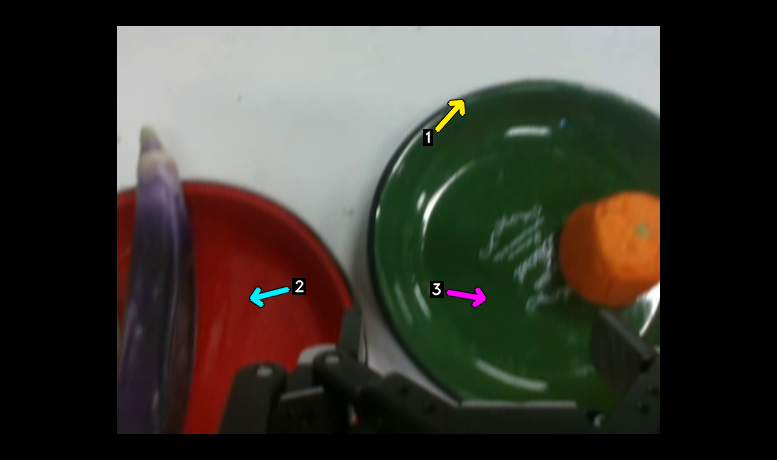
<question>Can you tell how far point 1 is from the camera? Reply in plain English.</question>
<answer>Around 34.0 cm.</answer>
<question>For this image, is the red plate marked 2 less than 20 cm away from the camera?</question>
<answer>No</answer>
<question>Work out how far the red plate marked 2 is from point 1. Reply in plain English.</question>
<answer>Looks like 18.7 cm.</answer>
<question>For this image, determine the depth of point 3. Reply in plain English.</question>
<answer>About 32.5 cm.</answer>
